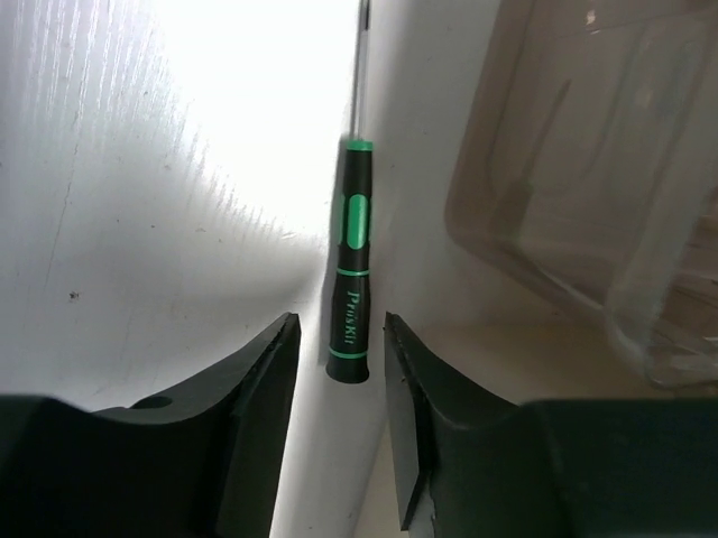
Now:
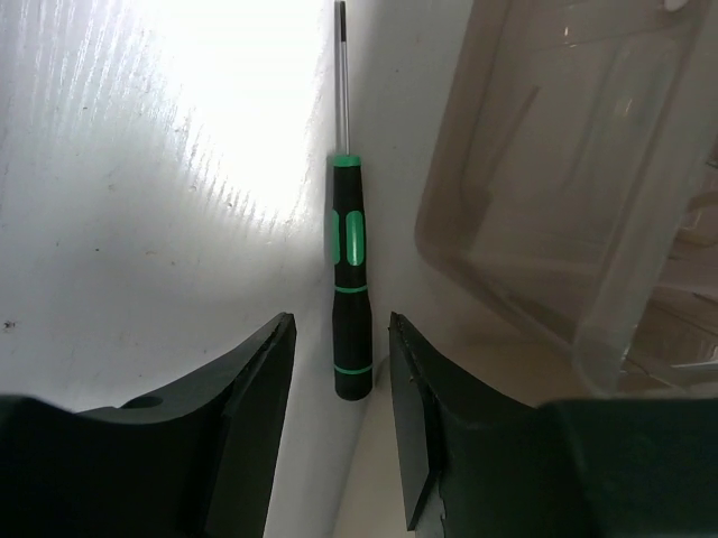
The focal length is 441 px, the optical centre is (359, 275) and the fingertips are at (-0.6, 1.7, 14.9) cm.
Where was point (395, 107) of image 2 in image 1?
[421, 94]
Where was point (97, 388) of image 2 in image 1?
[148, 360]
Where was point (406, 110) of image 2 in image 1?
[432, 97]
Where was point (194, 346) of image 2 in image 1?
[237, 321]
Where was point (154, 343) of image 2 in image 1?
[200, 317]
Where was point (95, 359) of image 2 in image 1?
[148, 331]
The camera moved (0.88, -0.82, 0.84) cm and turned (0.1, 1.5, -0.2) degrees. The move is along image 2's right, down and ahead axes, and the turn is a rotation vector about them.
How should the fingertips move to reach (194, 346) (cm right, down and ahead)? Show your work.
In image 1: (237, 321)
Lens distortion: small
Without the rotation = (237, 321) rotated by (-0.1, -1.5, 0.2) degrees = (224, 322)
Parallax in x = 224 - 194 = 30 px
Pixels from centre = 224 - 359 = -135 px
Depth = (focal length × move right - pixels from centre × move ahead) / parallax = (441 × 0.88 - (-135) × 0.84) / 30 = (388.08 - (-113.4)) / 30 = 501.48 / 30 = 16.7 cm
Right of the camera = (x - centre x) × depth / focal length = (194 - 359) × 16.7 / 441 = -6.2 cm
Down from the camera = (y - centre y) × depth / focal length = (346 - 275) × 16.7 / 441 = 2.7 cm
From the fingertips = (right, down, depth) - fingertips = (-6.2, 2.7, 16.7) - (-0.6, 1.7, 14.9) = (-5.6, 1.0, 1.8) cm
Between the fingers? no
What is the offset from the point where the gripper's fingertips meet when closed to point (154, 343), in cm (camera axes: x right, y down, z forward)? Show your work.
In image 1: (200, 317)
Lens distortion: small
Without the rotation = (200, 317) rotated by (-0.1, -1.5, 0.2) degrees = (187, 318)
Parallax in x = 187 - 154 = 33 px
Pixels from centre = 187 - 359 = -172 px
Depth = (focal length × move right - pixels from centre × move ahead) / parallax = (441 × 0.88 - (-172) × 0.84) / 33 = (388.08 - (-144.48)) / 33 = 532.56 / 33 = 16.1 cm
Right of the camera = (x - centre x) × depth / focal length = (154 - 359) × 16.1 / 441 = -7.5 cm
Down from the camera = (y - centre y) × depth / focal length = (343 - 275) × 16.1 / 441 = 2.5 cm
From the fingertips = (right, down, depth) - fingertips = (-7.5, 2.5, 16.1) - (-0.6, 1.7, 14.9) = (-6.9, 0.8, 1.2) cm
Between the fingers? no
